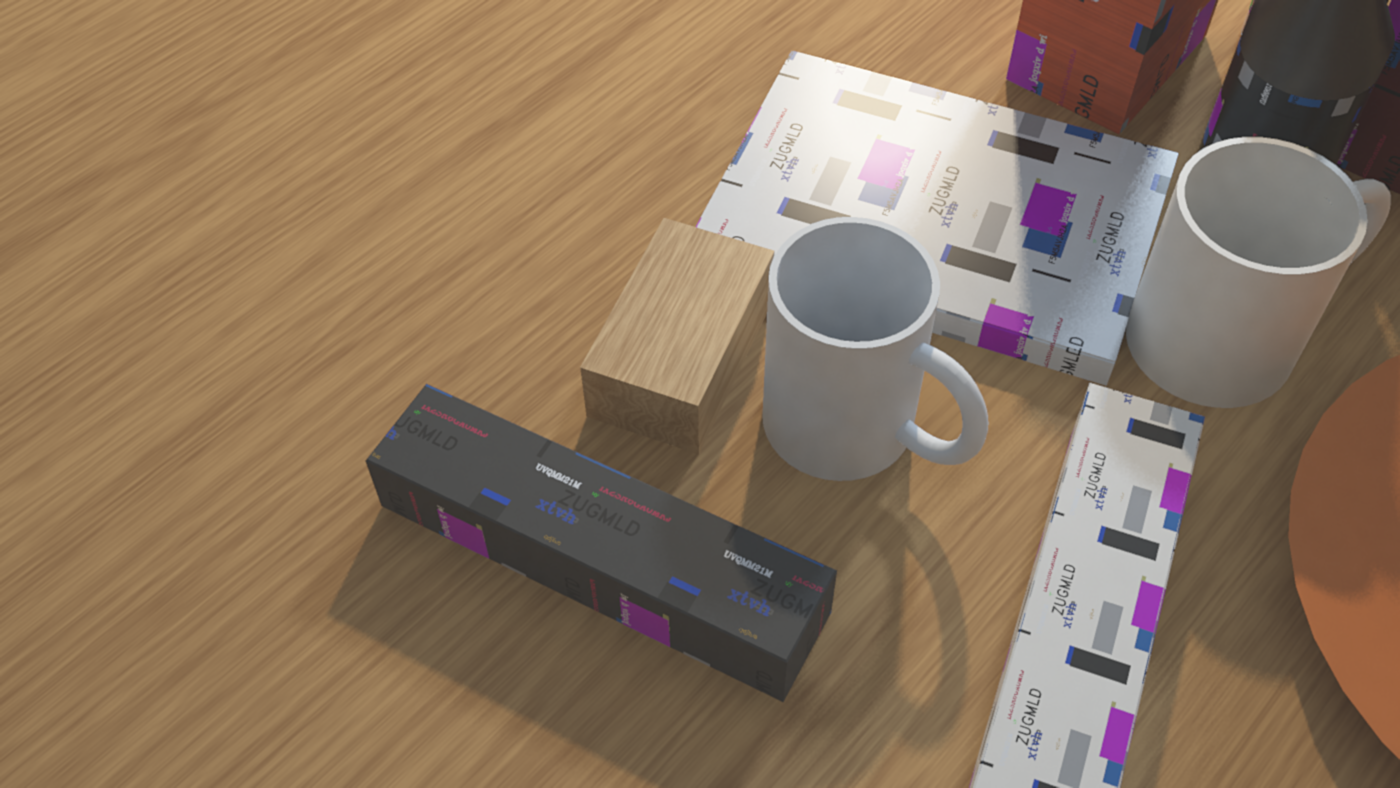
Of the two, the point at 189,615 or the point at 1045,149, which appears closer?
the point at 189,615

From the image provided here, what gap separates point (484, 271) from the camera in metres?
0.699

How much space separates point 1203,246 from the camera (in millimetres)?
586

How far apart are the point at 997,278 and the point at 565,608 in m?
0.249

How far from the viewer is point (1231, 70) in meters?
0.662

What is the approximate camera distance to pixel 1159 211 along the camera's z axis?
0.694m

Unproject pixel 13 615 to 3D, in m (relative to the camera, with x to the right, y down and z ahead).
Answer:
(-0.279, 0.090, 0.594)

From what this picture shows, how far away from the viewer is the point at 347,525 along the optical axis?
0.618m

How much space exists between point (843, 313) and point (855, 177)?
0.333 ft

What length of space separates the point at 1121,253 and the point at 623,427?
246 millimetres

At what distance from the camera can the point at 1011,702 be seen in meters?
0.527

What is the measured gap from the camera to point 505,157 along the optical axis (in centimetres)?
74.3

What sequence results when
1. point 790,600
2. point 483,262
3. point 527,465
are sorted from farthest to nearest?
point 483,262
point 527,465
point 790,600

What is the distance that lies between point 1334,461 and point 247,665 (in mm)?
452

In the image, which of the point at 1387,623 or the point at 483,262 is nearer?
the point at 1387,623

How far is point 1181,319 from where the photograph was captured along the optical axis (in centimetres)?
62.0

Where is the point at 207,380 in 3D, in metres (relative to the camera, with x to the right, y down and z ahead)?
(-0.223, -0.006, 0.663)
